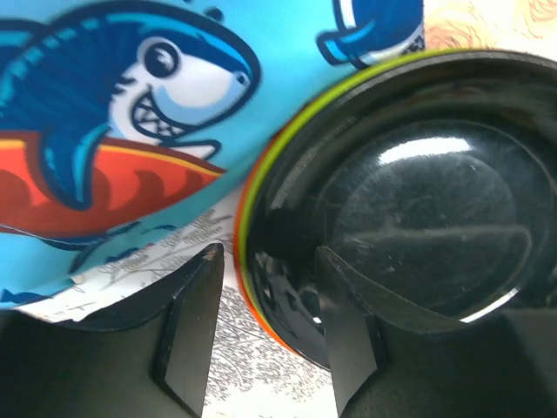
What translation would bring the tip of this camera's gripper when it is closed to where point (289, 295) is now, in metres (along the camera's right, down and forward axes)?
(0.009, 0.019, 0.002)

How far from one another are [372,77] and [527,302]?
0.13 m

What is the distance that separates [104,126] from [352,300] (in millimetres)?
78

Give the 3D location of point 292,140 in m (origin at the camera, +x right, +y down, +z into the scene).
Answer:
(0.007, -0.024, 0.116)

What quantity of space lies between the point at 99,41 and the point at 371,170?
3.98 inches

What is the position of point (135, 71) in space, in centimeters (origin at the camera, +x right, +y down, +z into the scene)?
(-3.3, -3.4, 8.3)

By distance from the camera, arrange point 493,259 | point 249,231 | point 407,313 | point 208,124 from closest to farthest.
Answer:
point 407,313
point 208,124
point 249,231
point 493,259

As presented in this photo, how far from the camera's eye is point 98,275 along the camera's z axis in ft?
0.54

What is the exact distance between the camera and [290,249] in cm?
14.4

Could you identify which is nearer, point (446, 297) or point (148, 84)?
point (148, 84)

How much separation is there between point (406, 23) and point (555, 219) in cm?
11.0

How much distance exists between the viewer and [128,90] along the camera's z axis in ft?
0.28

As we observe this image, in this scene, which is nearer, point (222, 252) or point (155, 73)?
point (155, 73)

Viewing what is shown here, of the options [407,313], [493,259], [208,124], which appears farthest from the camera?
[493,259]

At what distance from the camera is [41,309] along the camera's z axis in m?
0.17

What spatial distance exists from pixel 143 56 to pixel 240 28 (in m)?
0.03

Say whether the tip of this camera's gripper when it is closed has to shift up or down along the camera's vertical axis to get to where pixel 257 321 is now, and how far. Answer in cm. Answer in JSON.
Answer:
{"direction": "down", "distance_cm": 4.1}

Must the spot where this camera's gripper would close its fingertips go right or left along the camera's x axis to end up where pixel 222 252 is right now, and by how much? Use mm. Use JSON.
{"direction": "left", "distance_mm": 21}

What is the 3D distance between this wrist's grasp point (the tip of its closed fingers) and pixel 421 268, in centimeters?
7.1

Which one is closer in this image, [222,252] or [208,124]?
[208,124]

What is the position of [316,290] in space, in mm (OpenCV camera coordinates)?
(20, 35, 154)

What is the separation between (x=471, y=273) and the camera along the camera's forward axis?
15.8 cm

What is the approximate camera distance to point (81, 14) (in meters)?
0.07

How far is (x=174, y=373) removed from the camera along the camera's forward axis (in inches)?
3.07

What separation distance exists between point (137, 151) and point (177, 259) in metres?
0.08

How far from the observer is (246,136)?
10.7cm

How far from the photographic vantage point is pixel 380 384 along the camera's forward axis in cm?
6.3
